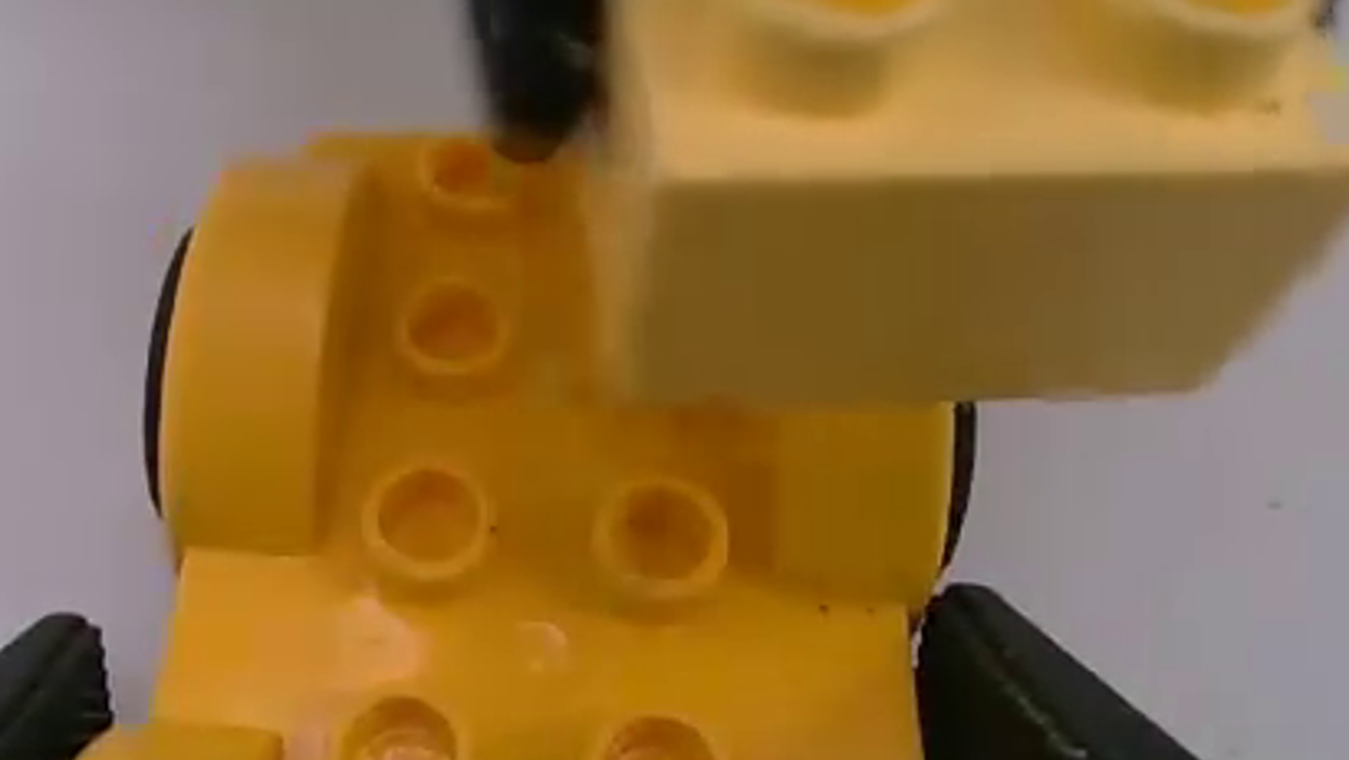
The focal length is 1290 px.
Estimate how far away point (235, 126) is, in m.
0.145
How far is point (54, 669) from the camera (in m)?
0.084
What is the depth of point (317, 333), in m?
0.088
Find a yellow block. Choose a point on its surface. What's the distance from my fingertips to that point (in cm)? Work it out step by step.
Where the fingertips would meet: pixel (498, 676), depth ≈ 9.5 cm
Yellow block: pixel (985, 113), depth ≈ 5.5 cm
Forward = object depth − fingertip depth = 5.5 − 9.5 = -4.0 cm
Right of the fingertips ≈ 2.1 cm
Down from the fingertips ≈ -3.9 cm
Total distance = √(forward² + right² + down²) = √((-4.0)² + 2.1² + (-3.9)²) = 6.0 cm
